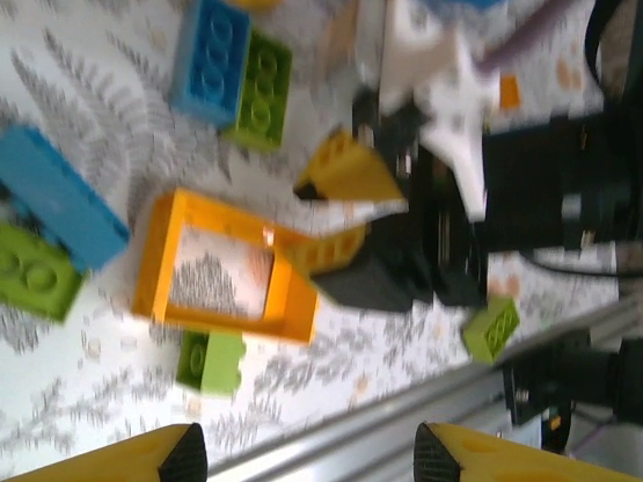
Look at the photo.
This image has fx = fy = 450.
Robot gripper question: is the studded blue brick near (217, 29) more than 47 cm from the fingertips in a straight line?
[A] Yes
[B] No
Answer:
[B] No
On screen, must the studded blue brick near (217, 29) move down or up to reach the orange lego near (286, 319)?
[A] up
[B] down
Answer:
[B] down
hand left of the orange lego near (286, 319)?
[A] Yes
[B] No
Answer:
[B] No
